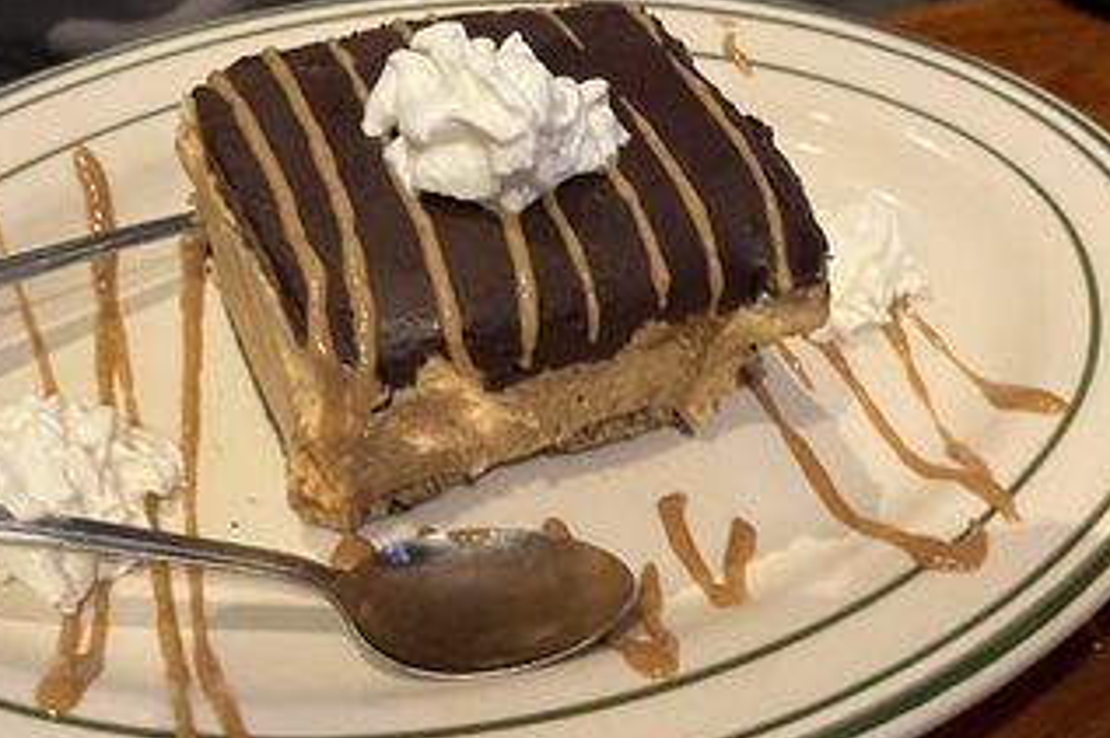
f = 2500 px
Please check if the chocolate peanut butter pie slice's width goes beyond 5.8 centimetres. yes
